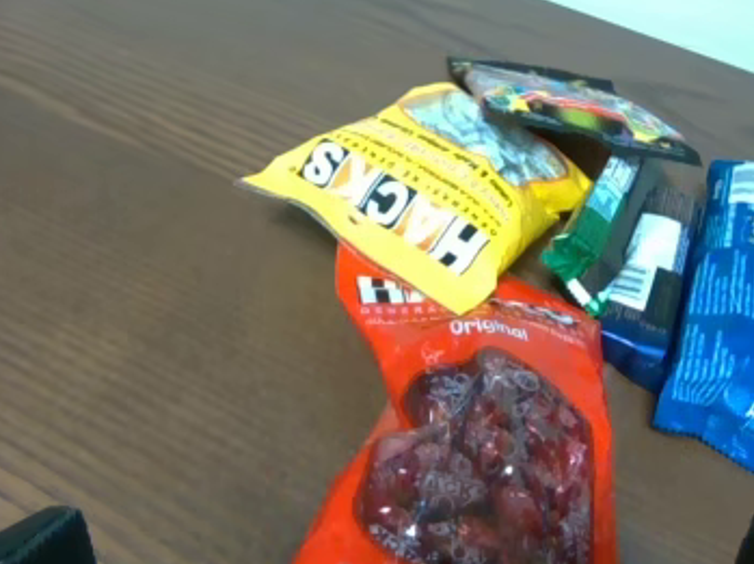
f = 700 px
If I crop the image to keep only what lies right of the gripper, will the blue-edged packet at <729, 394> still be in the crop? Yes.
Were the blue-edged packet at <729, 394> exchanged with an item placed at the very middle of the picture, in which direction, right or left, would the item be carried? Right.
